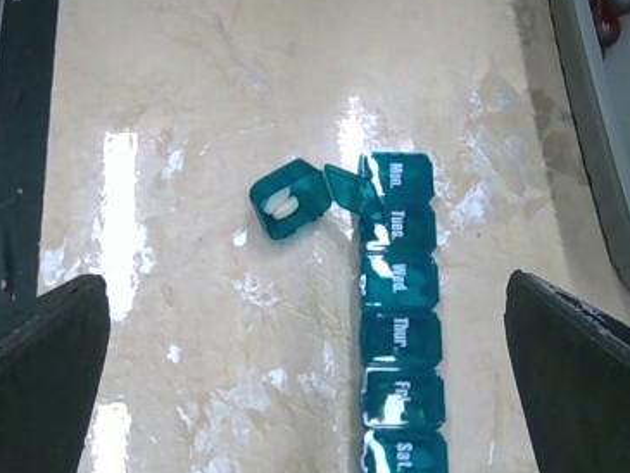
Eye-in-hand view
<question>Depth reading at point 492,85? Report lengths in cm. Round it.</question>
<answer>41 centimeters</answer>
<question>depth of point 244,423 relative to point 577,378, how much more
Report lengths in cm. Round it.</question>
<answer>23 centimeters</answer>
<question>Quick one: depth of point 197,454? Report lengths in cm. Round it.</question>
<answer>33 centimeters</answer>
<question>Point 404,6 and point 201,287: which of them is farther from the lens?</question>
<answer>point 404,6</answer>
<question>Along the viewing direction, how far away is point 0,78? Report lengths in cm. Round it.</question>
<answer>40 centimeters</answer>
